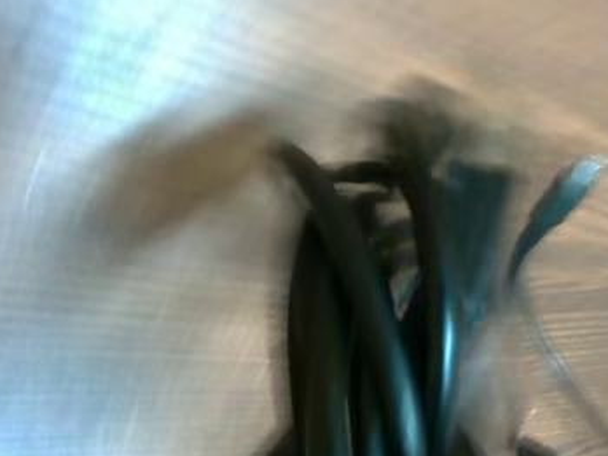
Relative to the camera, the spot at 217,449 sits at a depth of 19.5 centimeters.
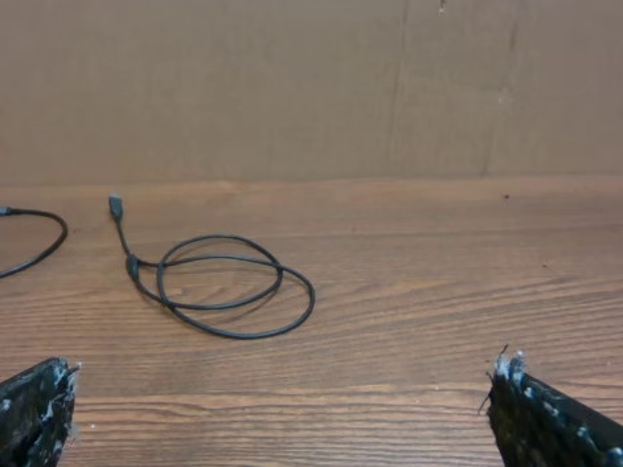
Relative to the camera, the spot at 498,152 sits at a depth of 63.4 centimeters.
